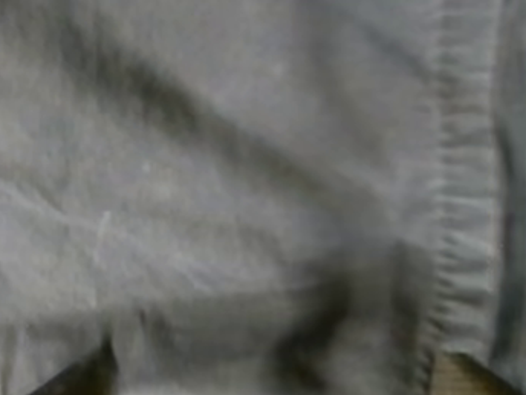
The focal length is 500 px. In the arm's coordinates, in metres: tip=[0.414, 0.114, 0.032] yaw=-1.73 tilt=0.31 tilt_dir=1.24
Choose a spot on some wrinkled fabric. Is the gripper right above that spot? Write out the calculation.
Wrinkled fabric: pixel (236, 141)
Going straight down, the gripper lands at: (332, 274)
Offset right in the picture ≈ -0.027 m
Offset up in the picture ≈ 0.033 m
Picture right, in the arm's axes = (cos(yaw), sin(yaw)) = (cos(-1.73), sin(-1.73)) = (-0.159, -0.987)
Picture up, in the arm's axes = (-sin(yaw), cos(yaw)) = (0.987, -0.159)
Move = offset right × picture right + offset up × picture up = -0.027 × (-0.159, -0.987) + 0.033 × (0.987, -0.159) = (0.037, 0.021) m
Target = tip + move = (0.414, 0.114) + (0.037, 0.021) = (0.451, 0.135) m
Length of the move = √(0.037² + 0.021²) = 0.043 m
Lined up (within 0.02 m)? 0.043 ≥ 0.02, so no
